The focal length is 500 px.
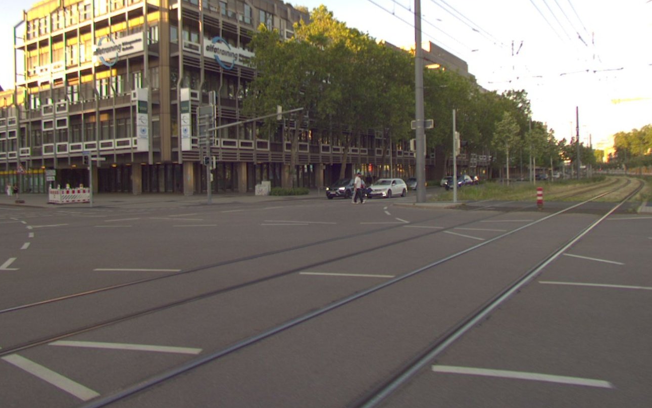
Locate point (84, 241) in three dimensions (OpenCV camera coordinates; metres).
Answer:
(-6.23, 0.95, 12.58)

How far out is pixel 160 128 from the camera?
159 feet

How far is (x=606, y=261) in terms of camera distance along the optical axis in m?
9.03

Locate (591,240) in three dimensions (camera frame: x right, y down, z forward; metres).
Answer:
(5.98, 0.79, 12.04)

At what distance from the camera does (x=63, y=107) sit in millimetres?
52156

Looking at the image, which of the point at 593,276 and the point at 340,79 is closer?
the point at 593,276

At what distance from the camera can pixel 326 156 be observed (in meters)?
62.3

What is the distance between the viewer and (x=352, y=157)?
223 feet

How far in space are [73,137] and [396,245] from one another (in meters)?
49.1

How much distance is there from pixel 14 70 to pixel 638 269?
60747 millimetres

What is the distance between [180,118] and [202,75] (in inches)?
182

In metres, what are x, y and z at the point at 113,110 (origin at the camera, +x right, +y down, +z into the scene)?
(-19.20, -8.16, 43.64)

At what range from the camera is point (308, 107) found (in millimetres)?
51065

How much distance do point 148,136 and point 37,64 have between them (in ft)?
73.0

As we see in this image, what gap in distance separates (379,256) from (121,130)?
154ft

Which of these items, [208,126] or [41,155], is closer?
[208,126]

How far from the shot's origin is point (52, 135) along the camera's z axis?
5130 centimetres

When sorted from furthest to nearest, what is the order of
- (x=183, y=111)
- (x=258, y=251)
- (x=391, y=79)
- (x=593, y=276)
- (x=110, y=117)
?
(x=391, y=79)
(x=110, y=117)
(x=183, y=111)
(x=258, y=251)
(x=593, y=276)

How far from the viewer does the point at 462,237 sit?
1259 cm

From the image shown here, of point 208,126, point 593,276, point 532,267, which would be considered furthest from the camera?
point 208,126

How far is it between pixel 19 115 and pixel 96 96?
15.0 metres

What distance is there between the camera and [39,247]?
455 inches
